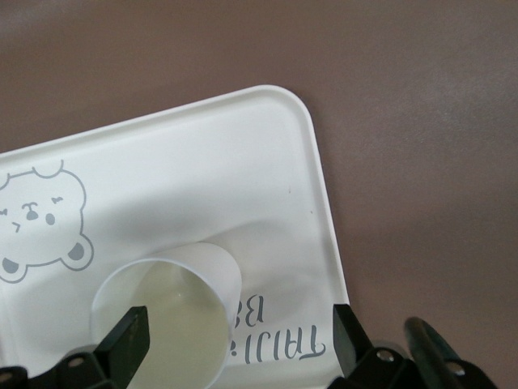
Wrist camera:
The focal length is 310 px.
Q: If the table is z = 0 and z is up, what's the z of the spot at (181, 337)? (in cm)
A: 4.4cm
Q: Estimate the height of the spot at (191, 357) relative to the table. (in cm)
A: 6.2cm
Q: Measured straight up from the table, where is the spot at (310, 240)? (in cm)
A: 0.0cm
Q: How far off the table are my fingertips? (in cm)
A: 7.5cm
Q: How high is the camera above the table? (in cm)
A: 23.2cm
